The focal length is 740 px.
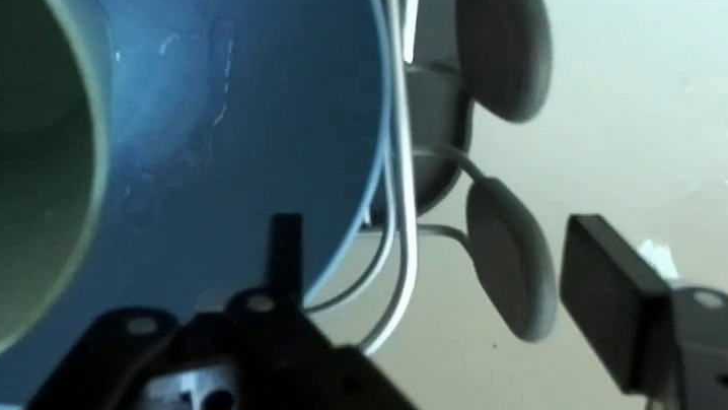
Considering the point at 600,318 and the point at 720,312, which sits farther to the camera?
the point at 600,318

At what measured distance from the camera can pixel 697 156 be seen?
1.059ft

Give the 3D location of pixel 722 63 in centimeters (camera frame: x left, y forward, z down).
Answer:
(-14.2, 30.8, -5.7)

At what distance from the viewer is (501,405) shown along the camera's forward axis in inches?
14.56

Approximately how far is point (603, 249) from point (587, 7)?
6.95 inches

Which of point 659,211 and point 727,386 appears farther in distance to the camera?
point 659,211

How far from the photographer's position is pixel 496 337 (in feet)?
1.168

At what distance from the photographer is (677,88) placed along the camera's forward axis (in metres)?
0.312

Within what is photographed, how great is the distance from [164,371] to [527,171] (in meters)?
0.241

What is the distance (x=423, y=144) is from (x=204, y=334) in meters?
0.179

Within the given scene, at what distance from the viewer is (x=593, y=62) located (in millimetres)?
308

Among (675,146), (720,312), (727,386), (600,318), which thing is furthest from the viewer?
(675,146)

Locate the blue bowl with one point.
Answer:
[267, 36]

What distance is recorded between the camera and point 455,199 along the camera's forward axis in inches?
12.95

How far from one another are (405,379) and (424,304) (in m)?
0.041

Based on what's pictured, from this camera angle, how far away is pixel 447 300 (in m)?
0.349

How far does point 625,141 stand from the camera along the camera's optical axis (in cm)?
32.0

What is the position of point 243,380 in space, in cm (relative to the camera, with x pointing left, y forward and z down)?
(1.9, 11.6, 2.7)
